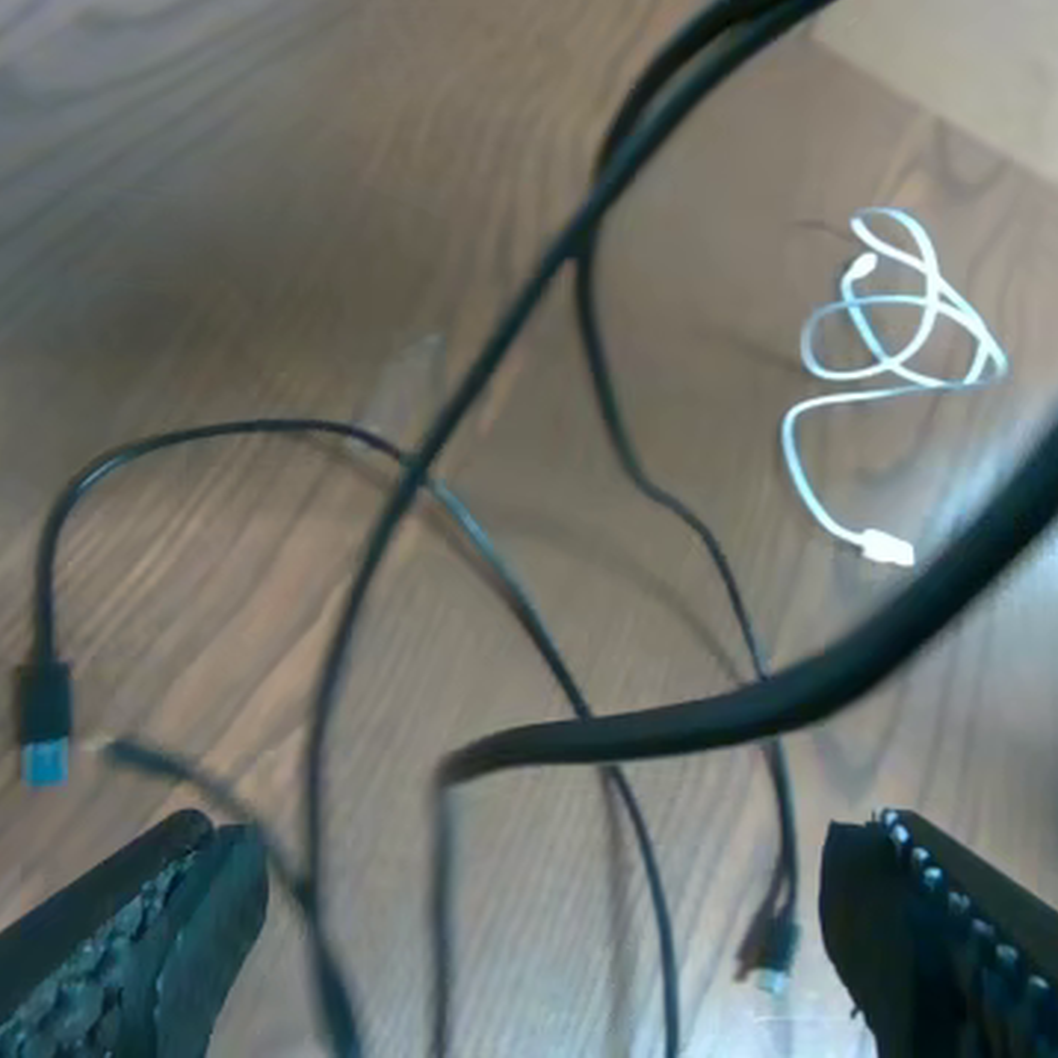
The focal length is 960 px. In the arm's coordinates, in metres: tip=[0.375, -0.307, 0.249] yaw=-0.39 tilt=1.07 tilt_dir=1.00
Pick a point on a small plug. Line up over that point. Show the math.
Small plug: at (45, 684)
Spot straight below the gripper: below the picture
Gap right in the picture ≈ -0.096 m
Gap up in the picture ≈ 0.109 m
Picture right, in the arm's axes = (cos(yaw), sin(yaw)) = (cos(-0.39), sin(-0.39)) = (0.925, -0.380)
Picture up, in the arm's axes = (-sin(yaw), cos(yaw)) = (0.380, 0.925)
Move = gap right · picture right + gap up · picture up = -0.096 · (0.925, -0.380) + 0.109 · (0.380, 0.925) = (-0.047, 0.137) m
Target = tip + move = (0.375, -0.307) + (-0.047, 0.137) = (0.328, -0.170) m
Length of the move = √((-0.047)² + 0.137²) = 0.145 m
Lined up already (within 0.02 m)? 0.145 ≥ 0.02, so no
